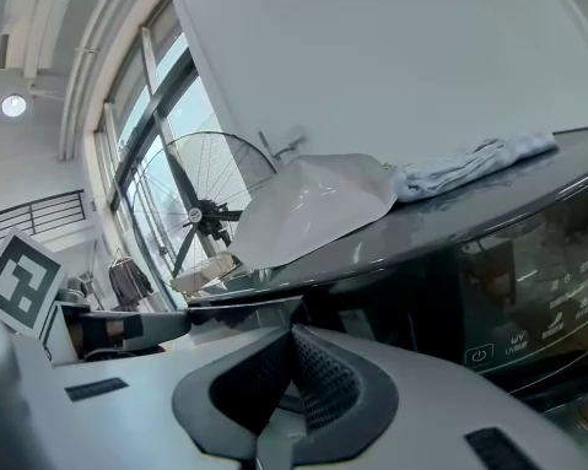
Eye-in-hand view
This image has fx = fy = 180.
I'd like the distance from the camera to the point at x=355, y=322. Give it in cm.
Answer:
11.0
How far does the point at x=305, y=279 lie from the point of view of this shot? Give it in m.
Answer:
0.120
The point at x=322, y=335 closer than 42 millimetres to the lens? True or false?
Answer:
False
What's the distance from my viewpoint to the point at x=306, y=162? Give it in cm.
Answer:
17.4
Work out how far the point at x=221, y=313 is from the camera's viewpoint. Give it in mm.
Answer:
142
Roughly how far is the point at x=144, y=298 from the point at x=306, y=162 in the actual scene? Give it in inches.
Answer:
144.1
